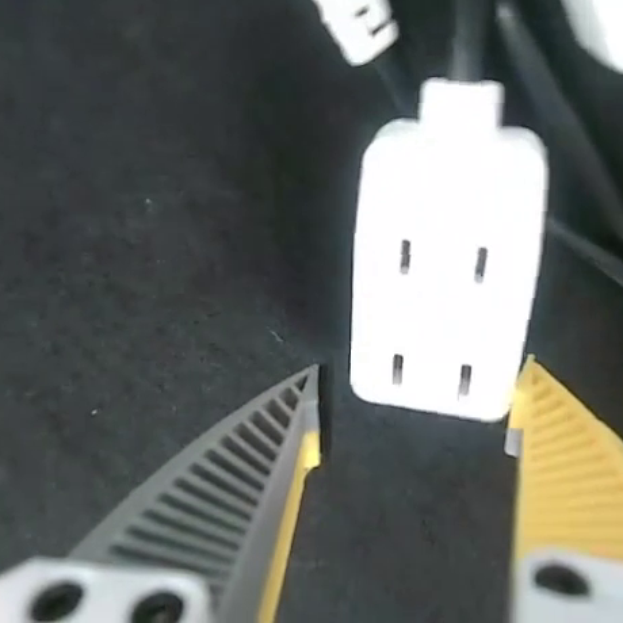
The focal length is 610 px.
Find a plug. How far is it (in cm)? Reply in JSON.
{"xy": [451, 202], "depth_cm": 9.8}
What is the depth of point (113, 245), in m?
0.120
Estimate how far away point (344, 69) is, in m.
0.106
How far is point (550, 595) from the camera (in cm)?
7.2
